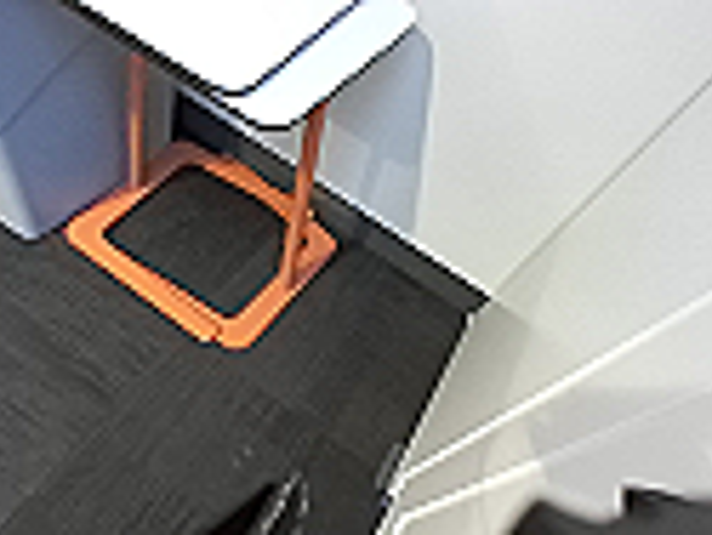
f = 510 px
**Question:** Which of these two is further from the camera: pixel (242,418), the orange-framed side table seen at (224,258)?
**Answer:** orange-framed side table seen at (224,258)

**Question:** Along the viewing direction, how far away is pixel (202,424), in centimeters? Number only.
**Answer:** 101.5

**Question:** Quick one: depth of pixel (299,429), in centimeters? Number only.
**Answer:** 106.6

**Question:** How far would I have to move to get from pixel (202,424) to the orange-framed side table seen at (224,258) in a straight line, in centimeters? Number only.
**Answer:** 41.6

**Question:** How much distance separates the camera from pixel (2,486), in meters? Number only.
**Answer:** 0.859

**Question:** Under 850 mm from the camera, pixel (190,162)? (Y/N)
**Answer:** N

